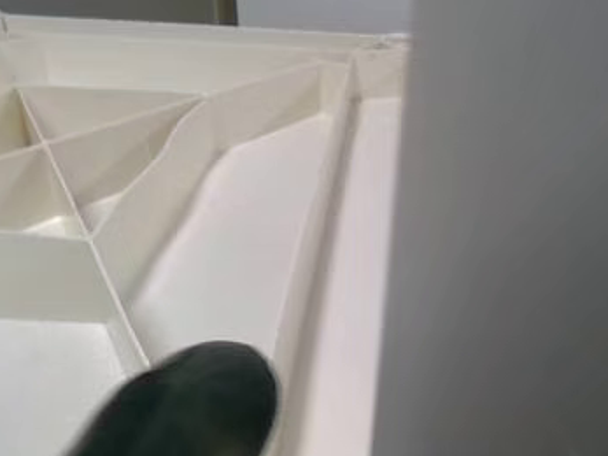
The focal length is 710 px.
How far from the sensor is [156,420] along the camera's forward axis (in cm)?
7.0

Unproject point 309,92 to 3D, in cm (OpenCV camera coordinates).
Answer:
(0.4, -8.0, 43.0)

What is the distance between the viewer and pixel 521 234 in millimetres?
48

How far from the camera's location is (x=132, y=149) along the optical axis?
0.368 metres

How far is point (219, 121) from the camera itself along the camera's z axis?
394 mm

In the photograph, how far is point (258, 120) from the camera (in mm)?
398

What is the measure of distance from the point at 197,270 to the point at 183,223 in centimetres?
4.1

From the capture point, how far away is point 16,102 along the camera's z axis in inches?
14.61

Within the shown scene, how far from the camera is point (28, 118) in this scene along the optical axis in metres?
0.367

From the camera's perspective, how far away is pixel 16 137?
0.369 metres

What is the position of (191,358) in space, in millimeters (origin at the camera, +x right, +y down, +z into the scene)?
(-13, 15, 81)

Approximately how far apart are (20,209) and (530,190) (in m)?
0.294

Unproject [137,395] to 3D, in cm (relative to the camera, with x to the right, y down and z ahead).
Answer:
(-1.7, 1.7, 7.3)

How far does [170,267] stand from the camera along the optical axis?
0.247m

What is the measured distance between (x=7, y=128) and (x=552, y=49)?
1.188 feet

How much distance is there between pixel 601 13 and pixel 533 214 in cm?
1.3
